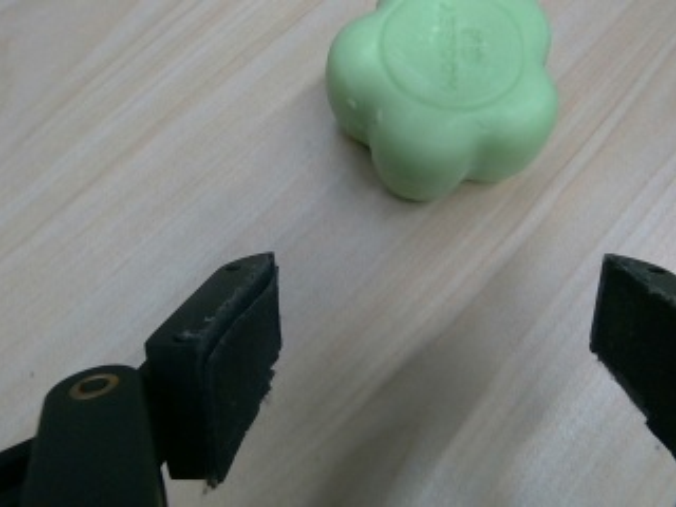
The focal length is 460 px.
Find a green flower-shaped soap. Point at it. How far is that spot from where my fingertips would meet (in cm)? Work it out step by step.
Where the fingertips would meet: at (436, 284), depth ~ 11.4 cm
Green flower-shaped soap: at (442, 89), depth ~ 11.6 cm
Ahead = object depth - fingertip depth = 11.6 - 11.4 = 0.2 cm
Right of the fingertips ~ 0.2 cm
Down from the fingertips ~ -4.9 cm
Total distance = sqrt(ahead**2 + right**2 + down**2) = sqrt(0.2**2 + 0.2**2 + (-4.9)**2) = 4.9 cm
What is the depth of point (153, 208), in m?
0.14
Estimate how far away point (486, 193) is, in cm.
14.9
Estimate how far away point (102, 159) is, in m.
0.15
